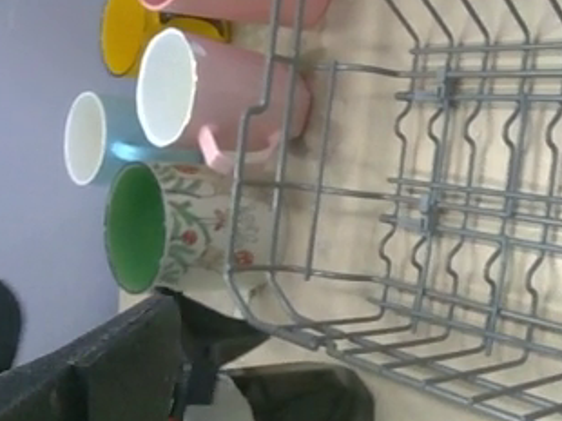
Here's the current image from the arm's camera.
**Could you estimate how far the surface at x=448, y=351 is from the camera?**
448 mm.

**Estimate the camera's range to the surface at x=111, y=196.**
598 mm.

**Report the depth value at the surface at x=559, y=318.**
385 mm.

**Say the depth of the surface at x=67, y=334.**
837 mm.

